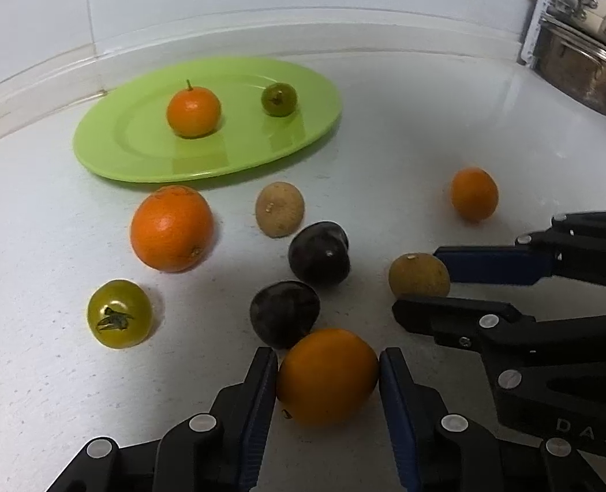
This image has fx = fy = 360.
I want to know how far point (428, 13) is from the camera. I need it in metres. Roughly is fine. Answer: 0.43
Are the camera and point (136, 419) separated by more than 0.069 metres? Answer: Yes
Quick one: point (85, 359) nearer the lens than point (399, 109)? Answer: Yes
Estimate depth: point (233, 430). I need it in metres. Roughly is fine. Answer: 0.08
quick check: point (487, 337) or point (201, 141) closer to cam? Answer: point (487, 337)
